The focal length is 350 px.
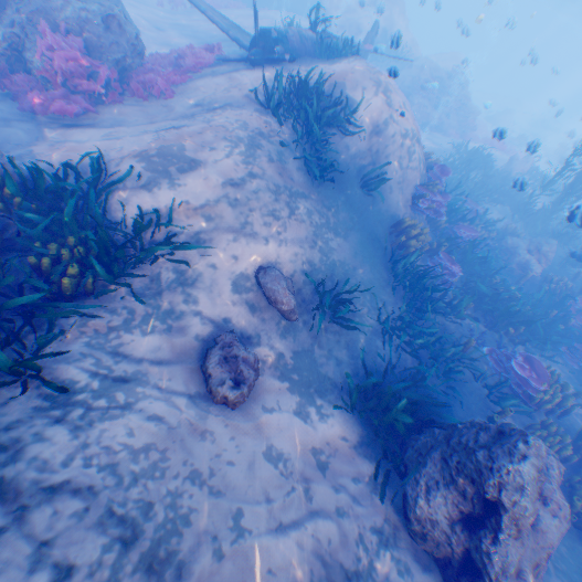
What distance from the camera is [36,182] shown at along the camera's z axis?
6.08 metres

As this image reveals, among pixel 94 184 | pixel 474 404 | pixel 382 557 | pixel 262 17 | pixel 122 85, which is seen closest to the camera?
pixel 382 557

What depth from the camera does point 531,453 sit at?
5.01 metres

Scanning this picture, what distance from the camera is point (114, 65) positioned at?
10.2 metres

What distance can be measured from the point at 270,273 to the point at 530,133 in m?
45.9

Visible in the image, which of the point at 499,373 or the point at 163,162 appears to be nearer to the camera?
the point at 163,162

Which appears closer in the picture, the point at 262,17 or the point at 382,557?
the point at 382,557

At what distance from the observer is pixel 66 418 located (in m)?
4.29

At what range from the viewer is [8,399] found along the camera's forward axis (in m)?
4.18

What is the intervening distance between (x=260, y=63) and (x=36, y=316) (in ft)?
34.1

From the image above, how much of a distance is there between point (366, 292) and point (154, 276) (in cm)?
509

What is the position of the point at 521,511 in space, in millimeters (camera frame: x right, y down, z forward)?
(3057, 2916, 4832)

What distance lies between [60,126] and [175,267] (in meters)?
5.73

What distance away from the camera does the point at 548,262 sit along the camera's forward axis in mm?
14061

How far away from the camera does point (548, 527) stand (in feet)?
18.4

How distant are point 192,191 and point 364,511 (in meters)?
6.53

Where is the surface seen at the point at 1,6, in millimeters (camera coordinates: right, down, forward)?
(-8213, -8099, 9639)

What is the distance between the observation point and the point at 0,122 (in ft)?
27.7

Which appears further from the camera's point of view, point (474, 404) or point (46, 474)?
point (474, 404)

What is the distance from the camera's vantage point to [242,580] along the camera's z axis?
3811mm

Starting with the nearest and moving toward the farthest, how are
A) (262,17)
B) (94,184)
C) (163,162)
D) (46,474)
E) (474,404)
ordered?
(46,474)
(94,184)
(163,162)
(474,404)
(262,17)

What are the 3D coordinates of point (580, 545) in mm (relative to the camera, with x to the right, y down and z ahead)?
(5555, 4863, 7042)

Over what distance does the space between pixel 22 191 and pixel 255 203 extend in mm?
4279
